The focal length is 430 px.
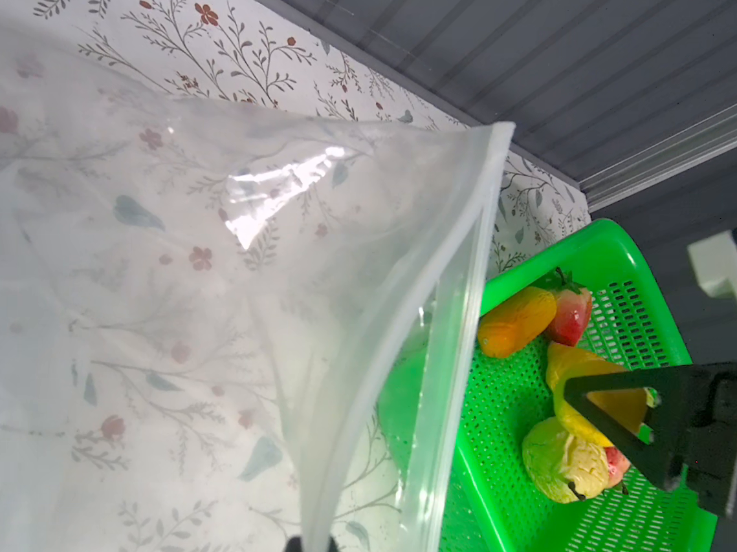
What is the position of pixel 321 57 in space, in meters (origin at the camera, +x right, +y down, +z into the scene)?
(-0.047, -0.188, 0.418)

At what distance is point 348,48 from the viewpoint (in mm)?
461

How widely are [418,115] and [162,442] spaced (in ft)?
1.32

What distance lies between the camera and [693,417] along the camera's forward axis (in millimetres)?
256

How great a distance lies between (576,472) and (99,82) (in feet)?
1.43

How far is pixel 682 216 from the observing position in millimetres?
703

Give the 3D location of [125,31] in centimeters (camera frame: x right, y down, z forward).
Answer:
(-16.7, -15.6, 28.9)

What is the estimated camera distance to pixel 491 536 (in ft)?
0.78

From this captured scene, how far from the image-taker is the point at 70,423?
0.20m

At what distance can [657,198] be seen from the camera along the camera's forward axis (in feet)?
2.41

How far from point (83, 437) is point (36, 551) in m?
0.05

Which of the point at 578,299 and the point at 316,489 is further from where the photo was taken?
the point at 578,299

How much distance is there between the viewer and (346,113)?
41.7 centimetres

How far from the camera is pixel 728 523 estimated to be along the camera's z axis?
1.916ft

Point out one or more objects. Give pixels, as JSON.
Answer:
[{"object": "zipper", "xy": [473, 300]}]

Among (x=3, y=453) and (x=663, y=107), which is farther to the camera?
(x=663, y=107)

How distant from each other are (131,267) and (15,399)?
0.09m

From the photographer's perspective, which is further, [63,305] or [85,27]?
[85,27]
